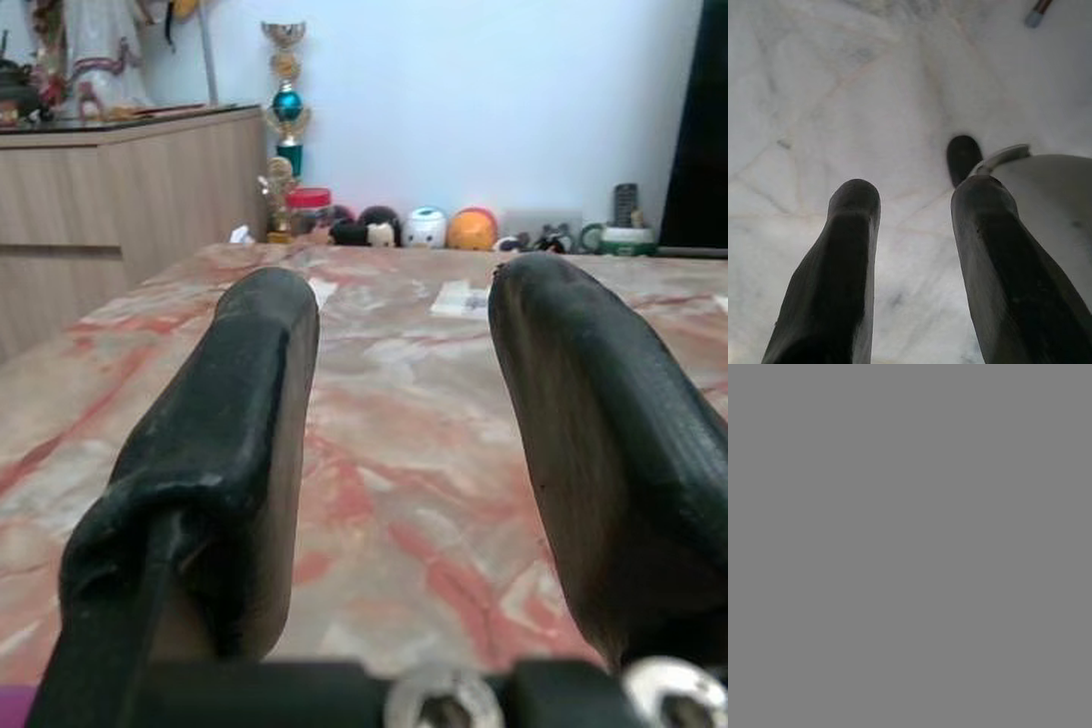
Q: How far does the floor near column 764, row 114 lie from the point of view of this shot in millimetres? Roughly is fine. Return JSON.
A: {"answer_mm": 631}
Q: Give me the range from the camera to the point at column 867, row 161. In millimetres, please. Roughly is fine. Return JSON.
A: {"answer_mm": 624}
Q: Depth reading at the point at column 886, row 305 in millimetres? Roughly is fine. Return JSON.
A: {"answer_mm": 662}
